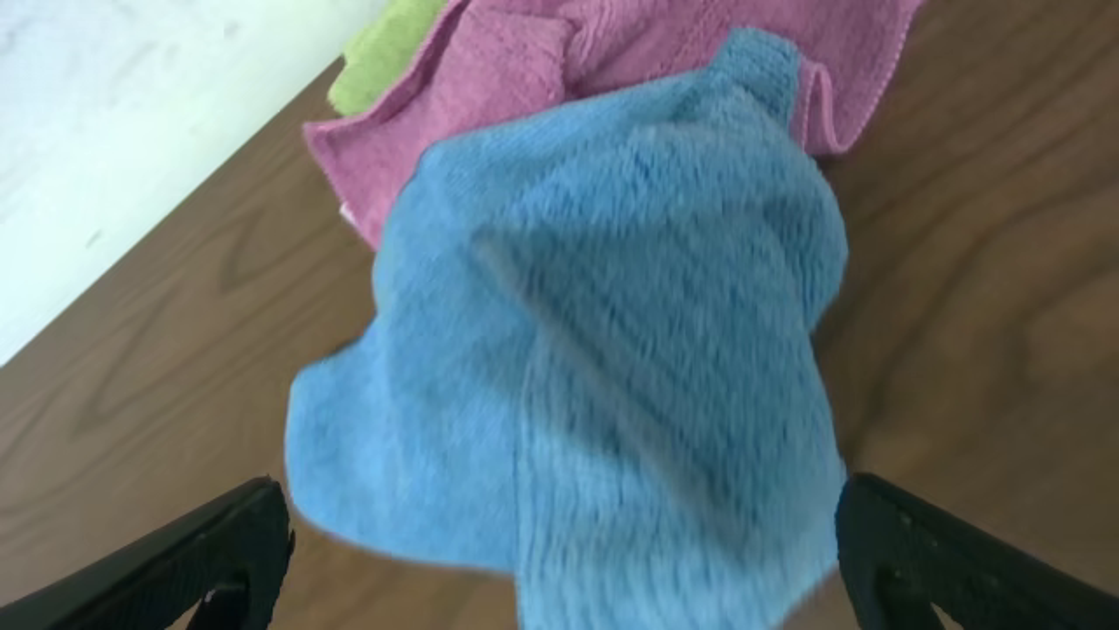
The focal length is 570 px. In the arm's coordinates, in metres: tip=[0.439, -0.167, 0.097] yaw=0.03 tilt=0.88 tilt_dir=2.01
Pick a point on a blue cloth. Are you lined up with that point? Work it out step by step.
Blue cloth: pixel (562, 431)
Going straight down, the gripper lands at: (646, 523)
Gap right in the image ≈ -0.023 m
Gap up in the image ≈ 0.024 m
Image right, in the arm's axes = (cos(yaw), sin(yaw)) = (cos(0.03), sin(0.03)) = (1.000, 0.030)
Image up, in the arm's axes = (-sin(yaw), cos(yaw)) = (-0.030, 1.000)
Move = gap right × image right + gap up × image up = -0.023 × (1.000, 0.030) + 0.024 × (-0.030, 1.000) = (-0.024, 0.023) m
Goal = tip + move = (0.439, -0.167) + (-0.024, 0.023) = (0.415, -0.144) m
Distance to move = √((-0.024)² + 0.023²) = 0.033 m
Lined up (within 0.02 m)? 0.033 ≥ 0.02, so no
